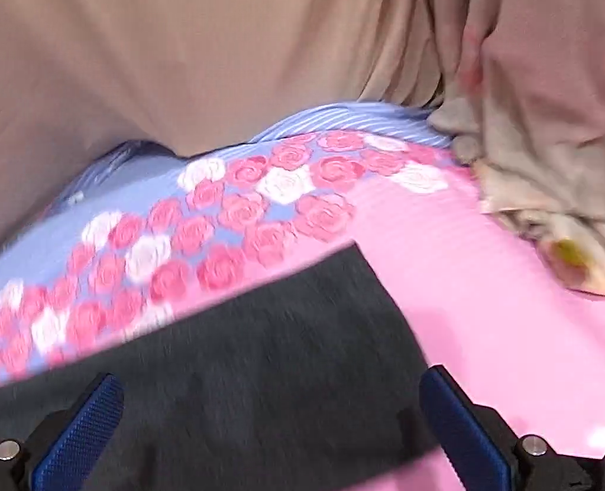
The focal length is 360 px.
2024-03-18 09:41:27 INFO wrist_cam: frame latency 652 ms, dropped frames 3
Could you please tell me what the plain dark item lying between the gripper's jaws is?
A piece of dark fabric
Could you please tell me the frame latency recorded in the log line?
The recorded frame latency is 652 ms.
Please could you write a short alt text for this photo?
Gripper above dark cloth on rose-patterned bedding
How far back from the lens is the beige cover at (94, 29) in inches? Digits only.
7.2
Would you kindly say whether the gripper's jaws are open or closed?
Open
